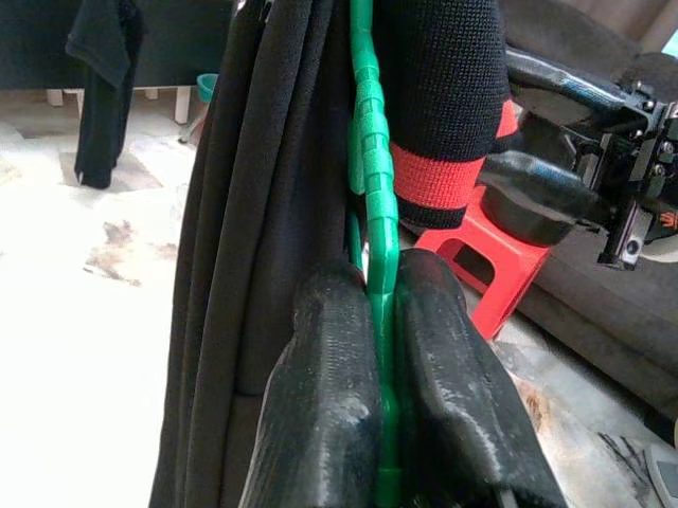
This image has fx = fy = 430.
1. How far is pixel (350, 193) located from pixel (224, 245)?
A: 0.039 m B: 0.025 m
A
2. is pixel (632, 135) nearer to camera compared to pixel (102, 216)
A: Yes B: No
A
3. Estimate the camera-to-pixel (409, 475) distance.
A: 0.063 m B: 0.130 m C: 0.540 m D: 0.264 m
A
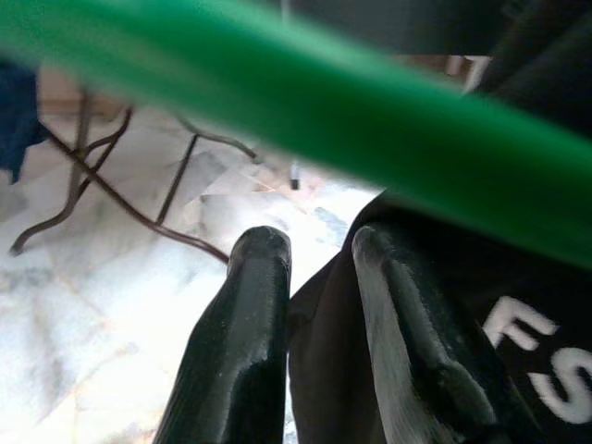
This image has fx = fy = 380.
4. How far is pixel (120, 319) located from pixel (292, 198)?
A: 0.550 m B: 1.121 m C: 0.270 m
A
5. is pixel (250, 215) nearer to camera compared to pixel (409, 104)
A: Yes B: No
B
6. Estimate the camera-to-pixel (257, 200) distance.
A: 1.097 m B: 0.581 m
A
